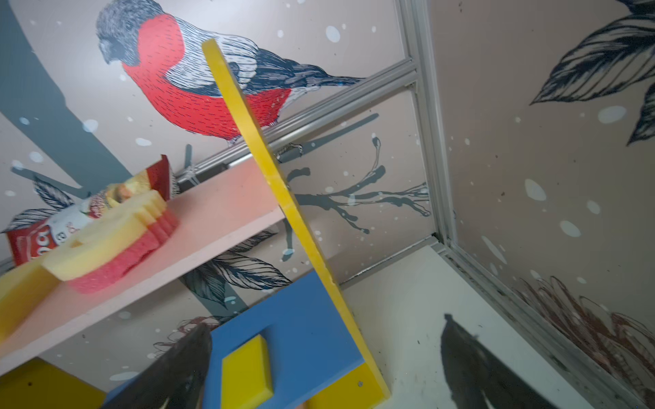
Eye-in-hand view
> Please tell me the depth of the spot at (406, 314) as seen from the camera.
About 0.50 meters.
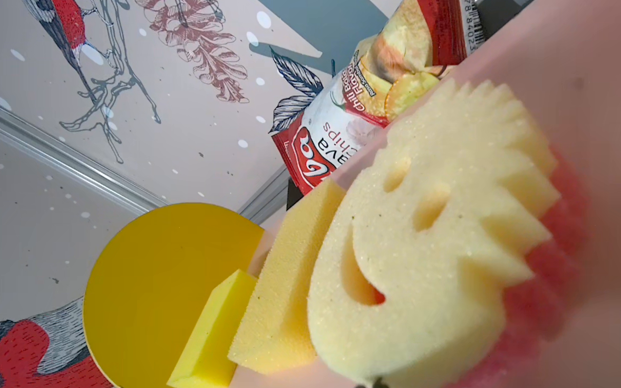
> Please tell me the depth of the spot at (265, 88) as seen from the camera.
About 0.48 meters.
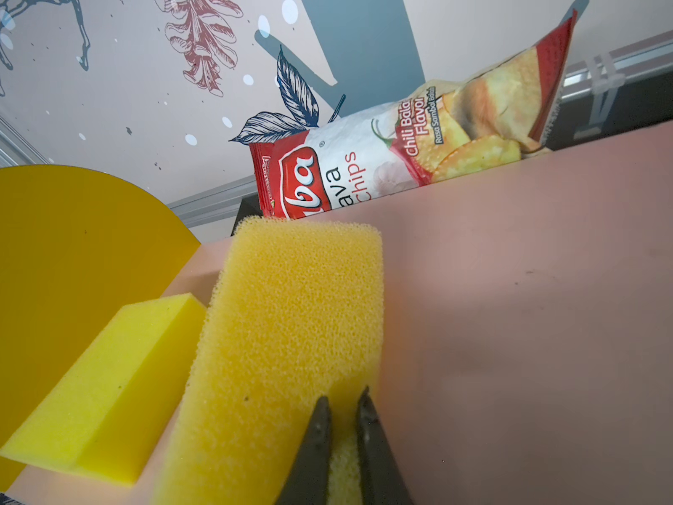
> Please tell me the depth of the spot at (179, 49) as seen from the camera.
About 0.32 meters.
